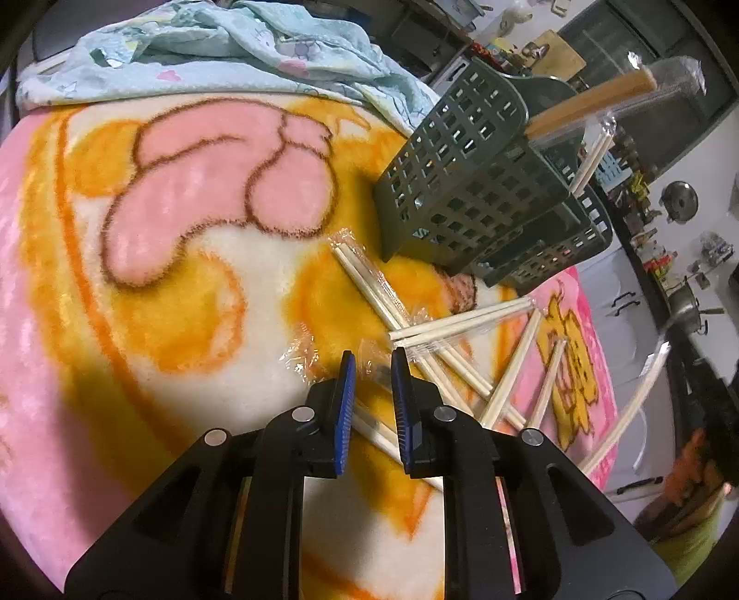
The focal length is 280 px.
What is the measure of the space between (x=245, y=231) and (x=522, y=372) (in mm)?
225

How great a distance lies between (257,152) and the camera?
155 millimetres

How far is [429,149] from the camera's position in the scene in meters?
0.15

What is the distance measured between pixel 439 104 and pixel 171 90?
197 millimetres

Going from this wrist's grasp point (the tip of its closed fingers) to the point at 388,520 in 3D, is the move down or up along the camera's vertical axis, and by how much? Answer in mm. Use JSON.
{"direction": "down", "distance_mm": 71}

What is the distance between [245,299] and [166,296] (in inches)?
1.43

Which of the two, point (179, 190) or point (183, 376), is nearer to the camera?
point (183, 376)

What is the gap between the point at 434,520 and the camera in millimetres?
112

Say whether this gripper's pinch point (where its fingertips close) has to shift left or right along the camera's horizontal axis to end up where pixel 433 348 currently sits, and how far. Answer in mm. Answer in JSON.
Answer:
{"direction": "right", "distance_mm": 36}

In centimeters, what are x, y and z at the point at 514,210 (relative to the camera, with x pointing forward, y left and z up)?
(14.6, -8.4, 4.9)

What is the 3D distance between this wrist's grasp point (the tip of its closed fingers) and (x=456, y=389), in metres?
0.06

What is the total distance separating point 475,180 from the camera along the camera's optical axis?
0.408 feet

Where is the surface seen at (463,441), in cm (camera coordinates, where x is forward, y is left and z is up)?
(6.5, -2.5, -3.9)

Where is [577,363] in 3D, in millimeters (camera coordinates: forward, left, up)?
(292, -272, -90)

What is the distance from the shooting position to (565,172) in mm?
199

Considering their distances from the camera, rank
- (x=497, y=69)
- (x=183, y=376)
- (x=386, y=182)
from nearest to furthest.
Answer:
1. (x=183, y=376)
2. (x=386, y=182)
3. (x=497, y=69)

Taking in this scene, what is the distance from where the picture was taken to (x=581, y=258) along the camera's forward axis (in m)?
0.20

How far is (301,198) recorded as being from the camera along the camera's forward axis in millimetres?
159

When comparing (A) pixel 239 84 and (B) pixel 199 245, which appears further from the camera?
(A) pixel 239 84

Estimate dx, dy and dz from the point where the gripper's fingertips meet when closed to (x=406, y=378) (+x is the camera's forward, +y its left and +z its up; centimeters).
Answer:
(-3.3, -1.4, 0.5)

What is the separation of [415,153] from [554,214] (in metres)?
0.10

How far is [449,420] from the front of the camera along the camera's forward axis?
7.4cm

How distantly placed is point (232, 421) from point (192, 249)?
7.7cm

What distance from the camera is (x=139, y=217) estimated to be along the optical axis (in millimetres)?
99

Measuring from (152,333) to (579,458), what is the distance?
1.259ft

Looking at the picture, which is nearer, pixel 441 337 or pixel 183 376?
pixel 183 376

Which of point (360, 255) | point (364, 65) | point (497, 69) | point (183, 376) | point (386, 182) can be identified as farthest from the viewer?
point (497, 69)
